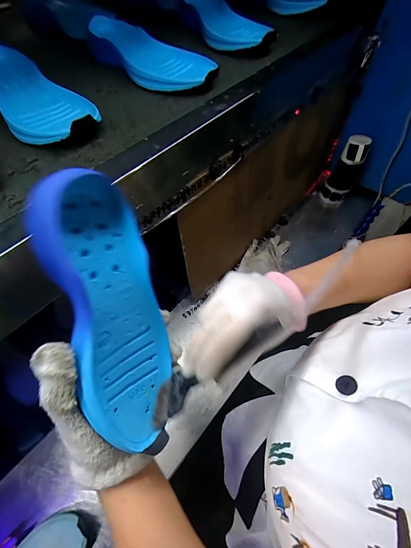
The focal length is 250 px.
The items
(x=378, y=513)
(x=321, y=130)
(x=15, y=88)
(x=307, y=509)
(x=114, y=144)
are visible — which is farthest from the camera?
(x=321, y=130)

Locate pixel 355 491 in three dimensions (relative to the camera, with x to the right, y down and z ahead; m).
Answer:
(0.093, 0.134, 0.157)

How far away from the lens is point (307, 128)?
2.289ft

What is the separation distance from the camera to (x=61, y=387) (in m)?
0.186

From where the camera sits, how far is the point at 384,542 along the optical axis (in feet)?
0.444

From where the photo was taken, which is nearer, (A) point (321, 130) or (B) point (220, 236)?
(B) point (220, 236)

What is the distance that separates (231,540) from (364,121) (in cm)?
95.2

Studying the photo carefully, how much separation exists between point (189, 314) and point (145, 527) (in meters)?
0.453

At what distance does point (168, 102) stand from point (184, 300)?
43.4cm

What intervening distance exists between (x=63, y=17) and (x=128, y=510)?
0.843 meters

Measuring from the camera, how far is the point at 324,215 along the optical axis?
854 mm

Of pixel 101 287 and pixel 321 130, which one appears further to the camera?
pixel 321 130

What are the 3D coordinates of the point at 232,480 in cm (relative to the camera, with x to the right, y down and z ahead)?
(3.7, 27.9, 34.3)

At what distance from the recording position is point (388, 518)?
0.459ft

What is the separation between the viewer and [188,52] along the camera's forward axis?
1.406ft

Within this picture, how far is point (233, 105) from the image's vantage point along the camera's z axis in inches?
14.61

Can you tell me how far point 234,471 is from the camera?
0.343 metres

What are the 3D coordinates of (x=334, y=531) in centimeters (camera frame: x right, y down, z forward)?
(7.8, 15.5, 15.4)

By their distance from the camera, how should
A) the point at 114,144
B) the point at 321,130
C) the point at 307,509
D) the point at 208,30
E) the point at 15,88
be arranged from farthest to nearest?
1. the point at 321,130
2. the point at 208,30
3. the point at 15,88
4. the point at 114,144
5. the point at 307,509

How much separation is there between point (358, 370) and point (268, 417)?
155 millimetres

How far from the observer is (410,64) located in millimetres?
628

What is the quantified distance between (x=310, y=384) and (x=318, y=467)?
0.234ft

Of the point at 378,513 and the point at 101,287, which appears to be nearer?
the point at 378,513
